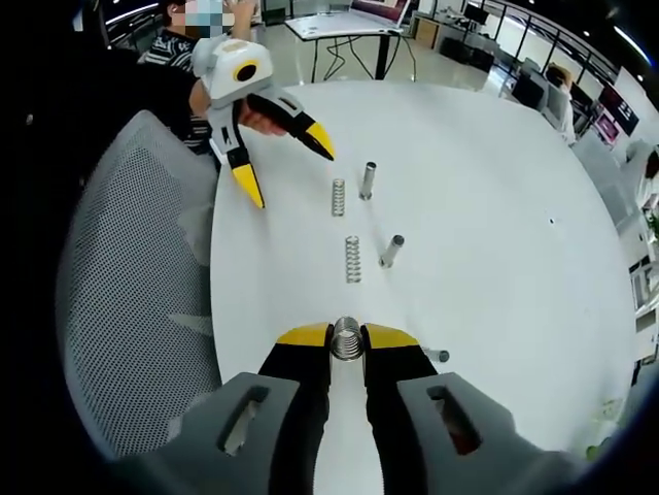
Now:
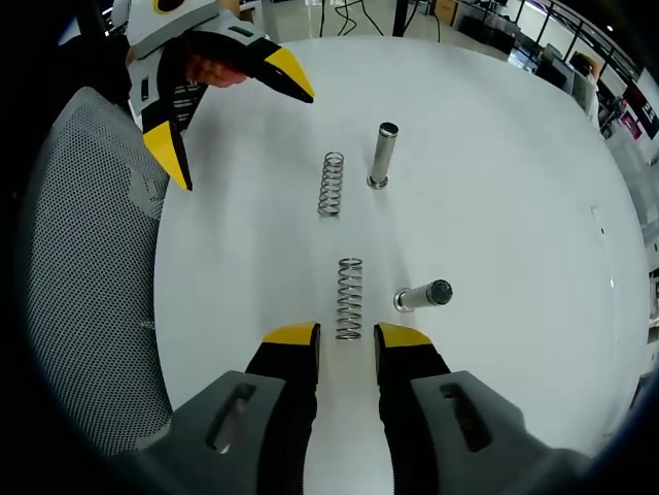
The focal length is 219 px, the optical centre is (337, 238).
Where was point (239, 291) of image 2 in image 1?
[285, 259]
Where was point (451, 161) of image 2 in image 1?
[414, 180]
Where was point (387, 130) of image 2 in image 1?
[371, 166]
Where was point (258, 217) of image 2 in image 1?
[294, 217]
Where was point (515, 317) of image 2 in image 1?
[462, 275]
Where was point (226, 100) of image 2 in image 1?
[253, 134]
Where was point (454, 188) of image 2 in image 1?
[415, 197]
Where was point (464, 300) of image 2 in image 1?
[422, 262]
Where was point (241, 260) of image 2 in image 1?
[285, 242]
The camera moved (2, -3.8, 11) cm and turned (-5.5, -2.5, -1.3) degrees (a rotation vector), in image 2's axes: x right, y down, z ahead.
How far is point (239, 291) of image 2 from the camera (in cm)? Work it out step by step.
Match in image 1: (285, 259)
Lens distortion: too large to triangulate
Depth by eye ≈ 14.1 cm
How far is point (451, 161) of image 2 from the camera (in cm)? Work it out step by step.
Match in image 1: (414, 180)
Lens distortion: too large to triangulate
Depth by eye ≈ 18.9 cm
